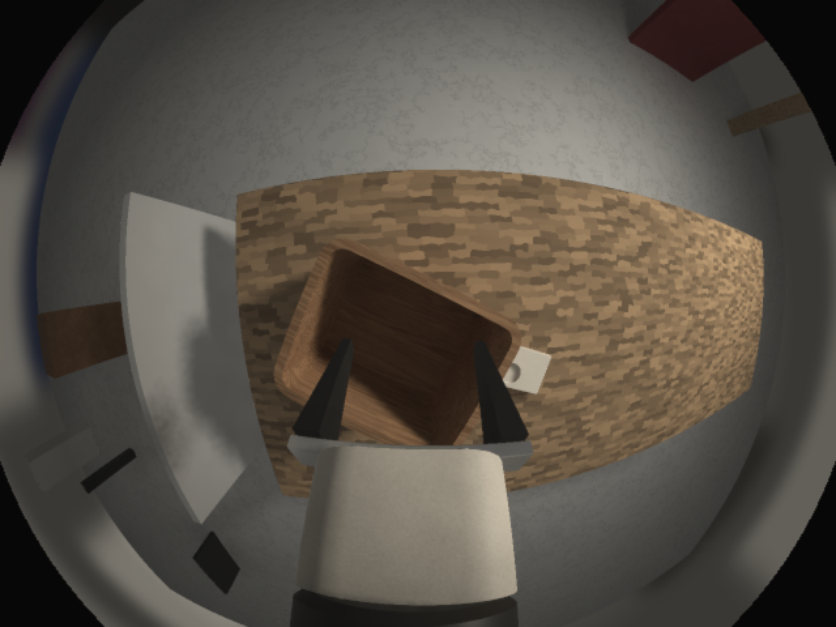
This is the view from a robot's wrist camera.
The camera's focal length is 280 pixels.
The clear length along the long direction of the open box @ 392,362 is 158 millimetres.
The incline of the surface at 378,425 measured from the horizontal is 89 degrees.
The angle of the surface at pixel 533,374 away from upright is 90 degrees.
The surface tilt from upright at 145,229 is 0 degrees.
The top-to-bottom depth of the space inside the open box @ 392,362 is 134 millimetres.
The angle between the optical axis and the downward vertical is 7 degrees.
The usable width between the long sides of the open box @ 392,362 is 125 millimetres.
